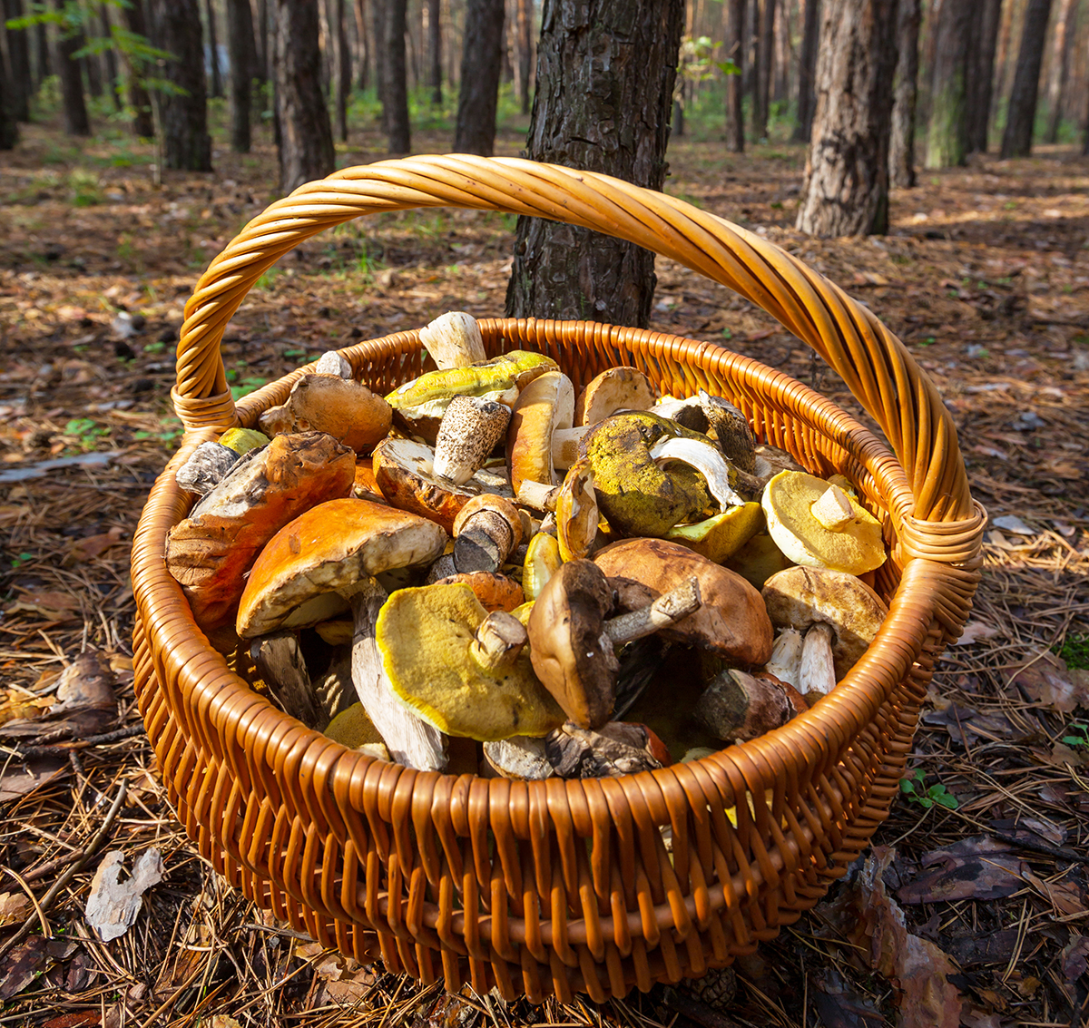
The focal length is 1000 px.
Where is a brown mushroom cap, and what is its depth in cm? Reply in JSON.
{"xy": [330, 560], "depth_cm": 44.0}
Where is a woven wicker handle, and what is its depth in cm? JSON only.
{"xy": [625, 221], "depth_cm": 45.7}
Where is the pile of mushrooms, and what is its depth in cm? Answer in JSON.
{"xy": [524, 569], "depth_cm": 50.4}
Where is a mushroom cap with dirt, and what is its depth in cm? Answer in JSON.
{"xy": [459, 667], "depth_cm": 42.4}
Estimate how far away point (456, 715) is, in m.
0.411
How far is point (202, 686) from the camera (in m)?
0.412
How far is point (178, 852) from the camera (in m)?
0.535
